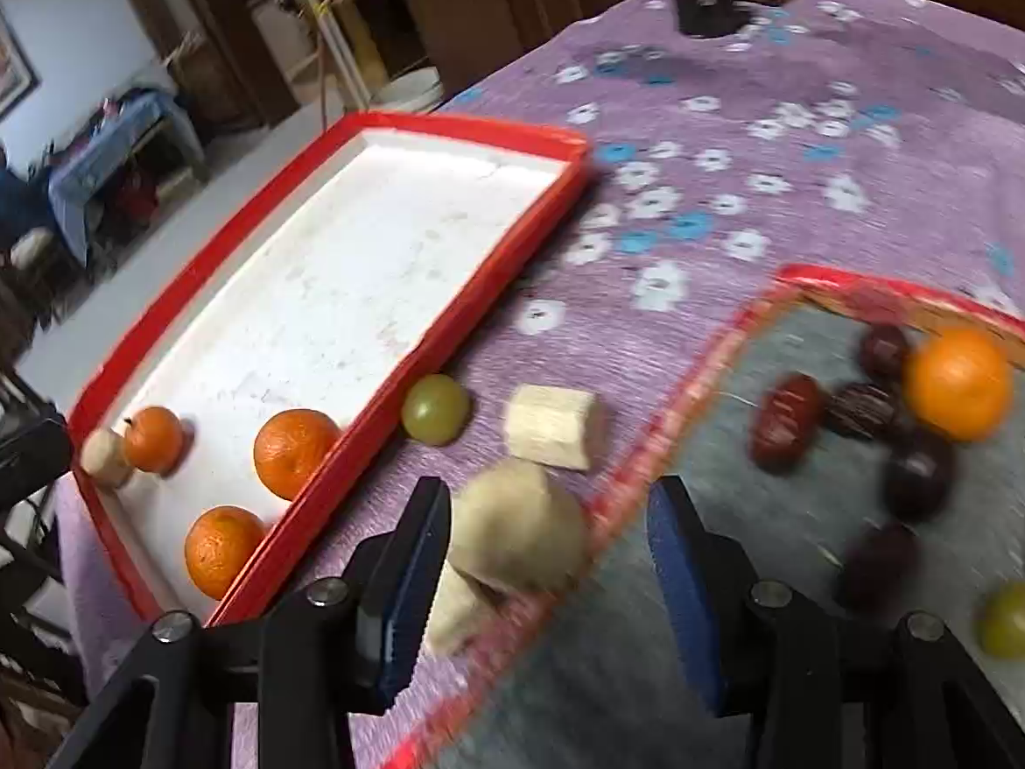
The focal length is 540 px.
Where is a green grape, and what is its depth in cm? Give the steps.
Position in the image: (437, 401)
Edge pixels: (419, 441), (451, 378)
Apparent size = √((451 - 419)² + (441 - 378)²) = 71 px
Actual size ≈ 2.6 cm
Depth = focal length · actual size / apparent size = 540 · 2.6 / 71 = 19.8 cm
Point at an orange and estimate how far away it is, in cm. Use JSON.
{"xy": [957, 374], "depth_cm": 12.3}
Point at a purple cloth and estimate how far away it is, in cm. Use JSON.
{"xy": [865, 129], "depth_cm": 25.4}
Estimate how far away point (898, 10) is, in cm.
35.9
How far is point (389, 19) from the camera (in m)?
1.750
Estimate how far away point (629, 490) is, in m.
0.160
